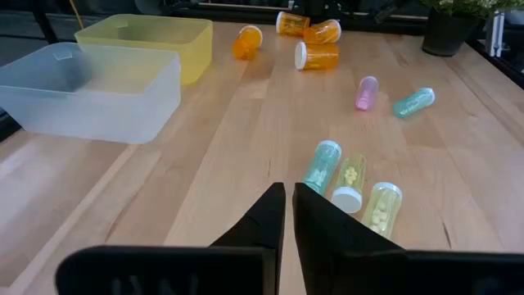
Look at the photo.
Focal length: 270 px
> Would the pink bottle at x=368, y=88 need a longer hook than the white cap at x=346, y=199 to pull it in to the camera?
Yes.
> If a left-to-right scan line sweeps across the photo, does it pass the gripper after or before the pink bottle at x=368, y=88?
Before.
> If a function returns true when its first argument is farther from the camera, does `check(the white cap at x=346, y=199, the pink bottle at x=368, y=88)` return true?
No.
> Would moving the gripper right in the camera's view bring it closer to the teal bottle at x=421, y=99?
Yes.
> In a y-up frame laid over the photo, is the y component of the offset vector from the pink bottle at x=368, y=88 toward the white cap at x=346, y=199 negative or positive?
Negative.
